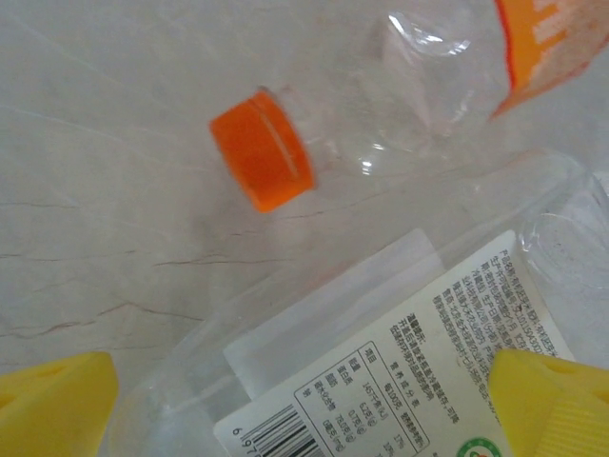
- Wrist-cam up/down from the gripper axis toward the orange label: up
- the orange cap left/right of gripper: left
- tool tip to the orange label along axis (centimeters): 4
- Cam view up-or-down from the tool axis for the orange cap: up
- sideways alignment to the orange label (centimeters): right 6
